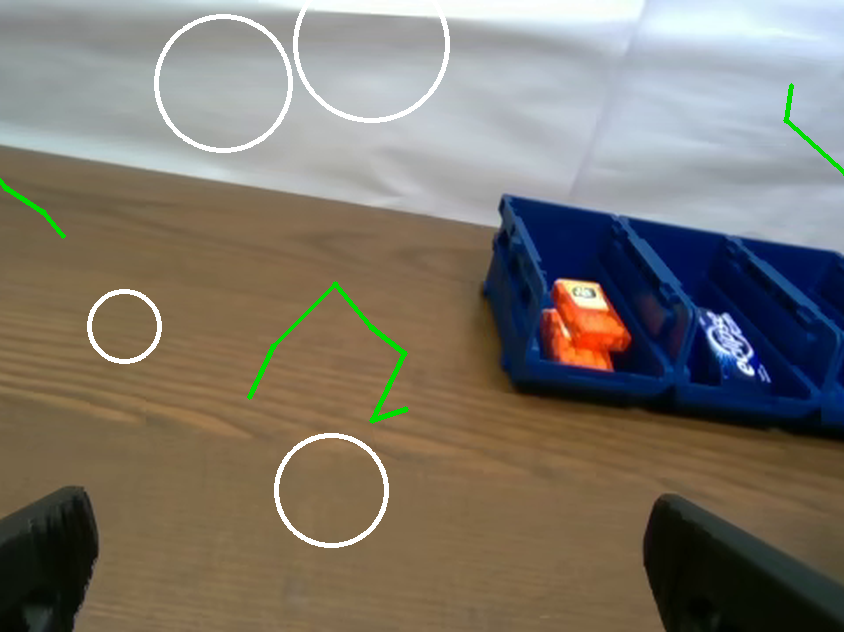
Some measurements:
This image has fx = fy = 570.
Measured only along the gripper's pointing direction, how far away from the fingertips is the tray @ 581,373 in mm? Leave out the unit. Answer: 246
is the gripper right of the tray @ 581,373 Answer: No
